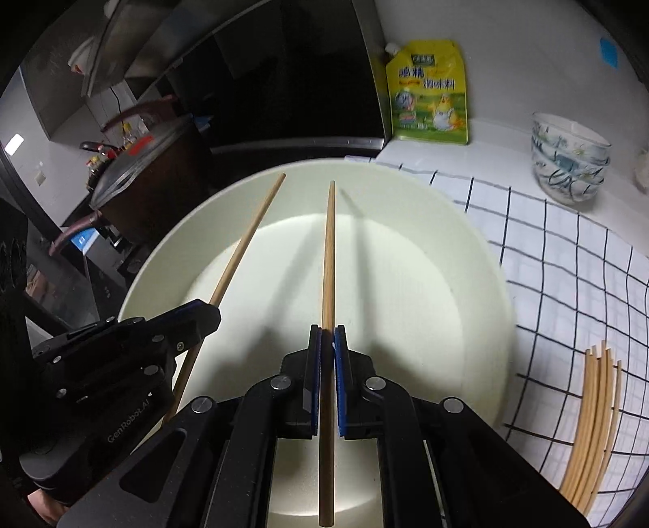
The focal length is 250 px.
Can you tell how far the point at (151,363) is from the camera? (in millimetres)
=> It's 87 millimetres away.
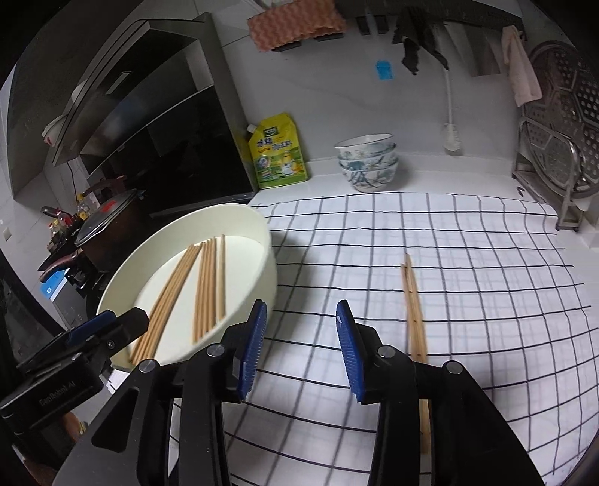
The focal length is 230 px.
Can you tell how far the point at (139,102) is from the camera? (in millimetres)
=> It's 416 millimetres away.
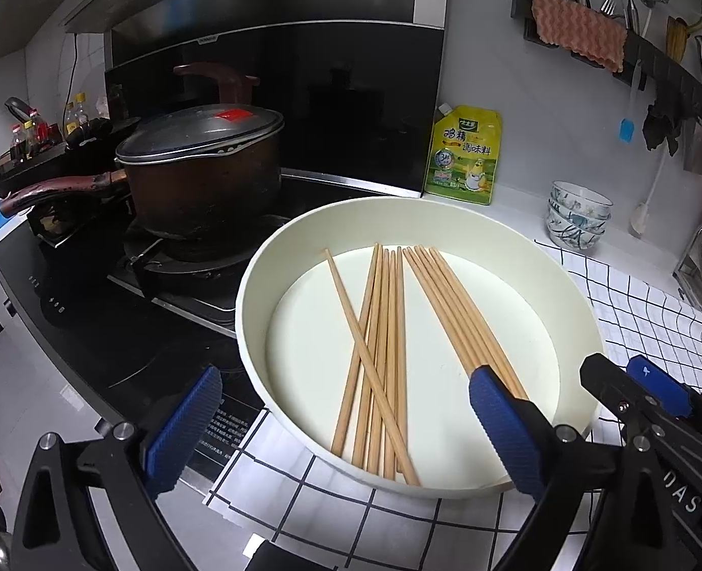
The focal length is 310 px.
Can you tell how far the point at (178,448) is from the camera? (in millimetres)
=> It's 70 millimetres away.
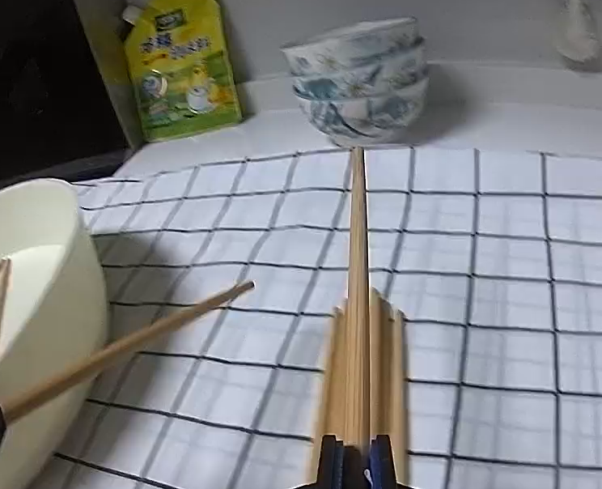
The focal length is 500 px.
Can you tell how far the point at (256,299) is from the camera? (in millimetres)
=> It's 301 millimetres away.
